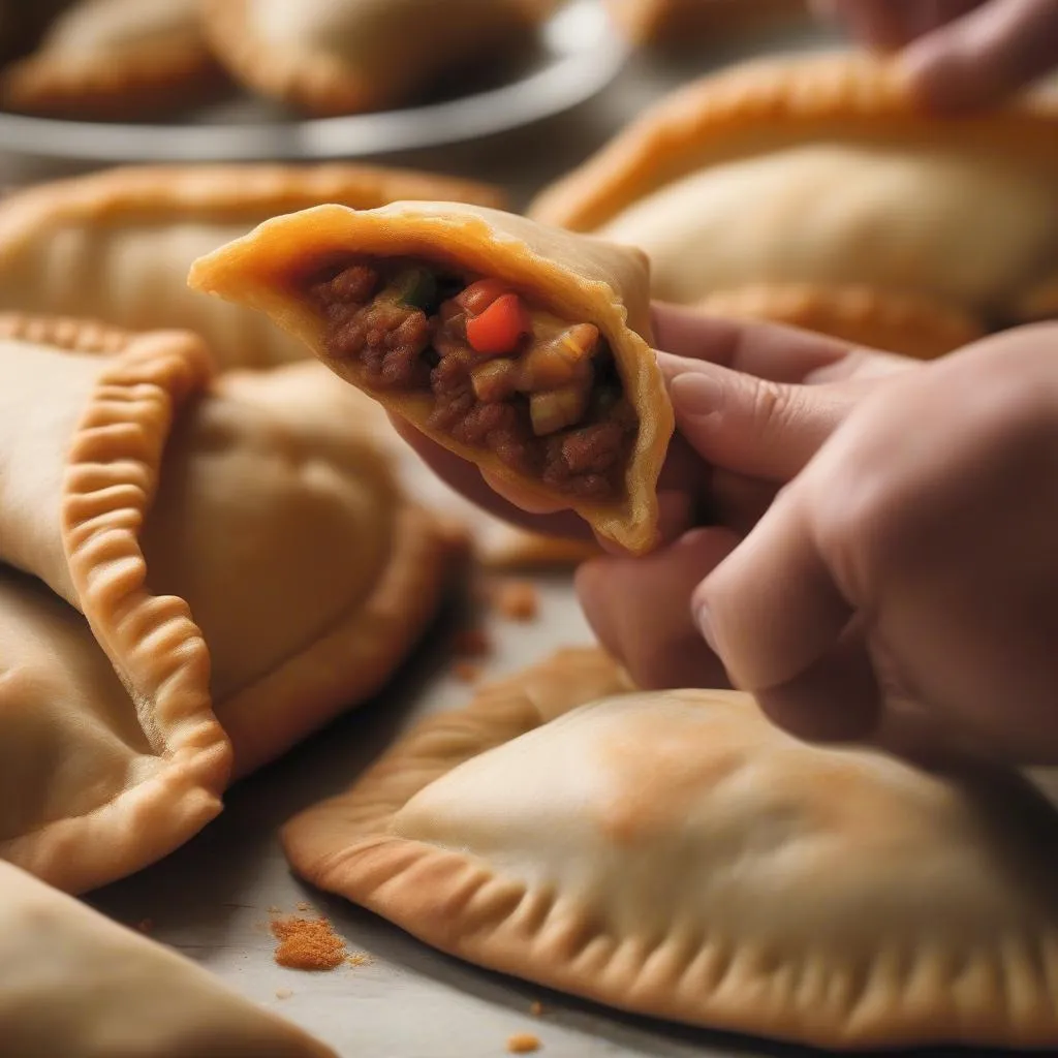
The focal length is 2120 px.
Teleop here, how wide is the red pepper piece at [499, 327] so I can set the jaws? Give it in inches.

I'd estimate 0.5 in.

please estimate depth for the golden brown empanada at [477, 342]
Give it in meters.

It's roughly 0.406 m from the lens.

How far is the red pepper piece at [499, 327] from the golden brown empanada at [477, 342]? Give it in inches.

0.2 in

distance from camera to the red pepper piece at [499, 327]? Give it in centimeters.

It's 40.3 cm away.

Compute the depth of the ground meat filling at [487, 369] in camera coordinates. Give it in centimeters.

40.7 cm from the camera.

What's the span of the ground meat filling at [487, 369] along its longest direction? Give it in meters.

Roughly 0.070 m.

